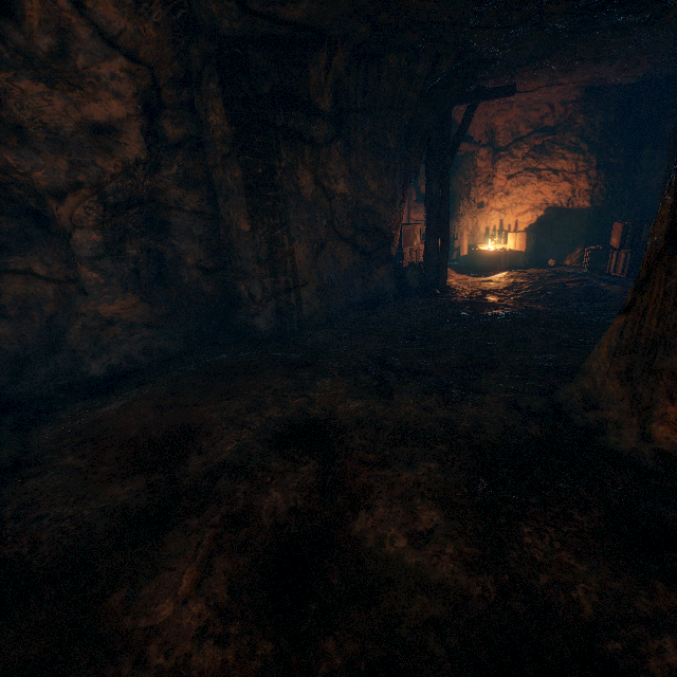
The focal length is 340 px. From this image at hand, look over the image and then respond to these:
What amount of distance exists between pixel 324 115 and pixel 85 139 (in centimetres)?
365

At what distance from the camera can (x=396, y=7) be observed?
14.7 feet

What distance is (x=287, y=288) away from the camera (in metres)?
6.12

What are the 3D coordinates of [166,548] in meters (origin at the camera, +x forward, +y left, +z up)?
(2.25, 1.14, -1.40)

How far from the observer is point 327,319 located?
6379 millimetres

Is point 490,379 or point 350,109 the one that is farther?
point 350,109

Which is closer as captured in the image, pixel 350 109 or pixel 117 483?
pixel 117 483

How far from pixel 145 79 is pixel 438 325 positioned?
5890 mm

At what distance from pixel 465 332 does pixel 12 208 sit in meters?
7.55

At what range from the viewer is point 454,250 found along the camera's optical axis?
531 inches

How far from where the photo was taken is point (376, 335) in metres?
5.77

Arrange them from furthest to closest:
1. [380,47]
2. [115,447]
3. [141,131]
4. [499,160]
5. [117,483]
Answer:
1. [499,160]
2. [380,47]
3. [141,131]
4. [115,447]
5. [117,483]

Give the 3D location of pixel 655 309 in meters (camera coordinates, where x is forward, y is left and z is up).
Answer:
(2.38, -2.23, 0.20)

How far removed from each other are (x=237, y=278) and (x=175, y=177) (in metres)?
1.97

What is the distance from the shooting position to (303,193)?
238 inches

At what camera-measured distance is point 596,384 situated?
297 cm

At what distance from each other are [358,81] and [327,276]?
347cm

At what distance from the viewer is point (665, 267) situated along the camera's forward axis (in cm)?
225

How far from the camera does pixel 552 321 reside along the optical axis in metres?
5.67

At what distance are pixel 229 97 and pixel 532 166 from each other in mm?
9563

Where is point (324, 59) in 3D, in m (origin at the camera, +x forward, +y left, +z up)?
(5.18, 0.22, 4.26)

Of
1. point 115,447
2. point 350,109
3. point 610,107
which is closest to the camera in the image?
point 115,447

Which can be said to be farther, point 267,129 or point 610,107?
point 610,107
